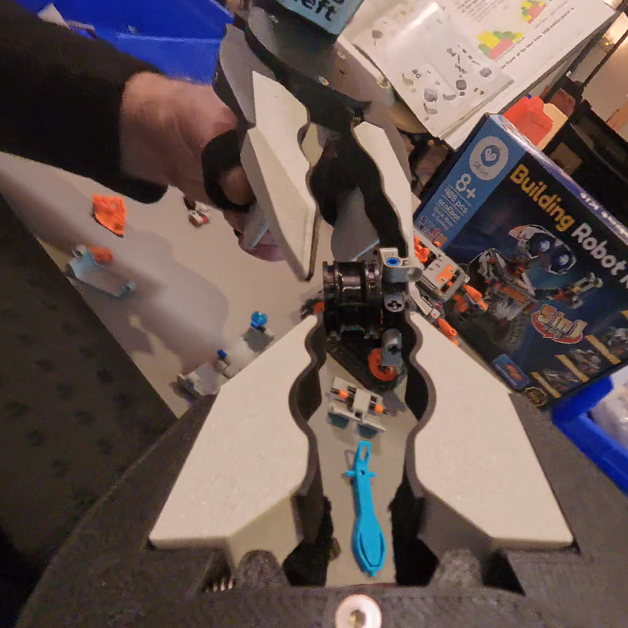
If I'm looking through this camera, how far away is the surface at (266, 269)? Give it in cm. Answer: Around 44.8 cm
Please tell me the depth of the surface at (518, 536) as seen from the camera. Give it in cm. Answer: Around 5.6 cm
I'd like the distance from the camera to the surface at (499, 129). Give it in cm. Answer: Around 43.6 cm
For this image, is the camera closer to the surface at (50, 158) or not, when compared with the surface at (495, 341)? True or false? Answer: True
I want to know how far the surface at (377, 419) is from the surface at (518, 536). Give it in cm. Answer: Around 32.2 cm
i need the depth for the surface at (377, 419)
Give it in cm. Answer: Around 36.8 cm
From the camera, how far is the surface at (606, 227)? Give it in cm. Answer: Around 38.8 cm
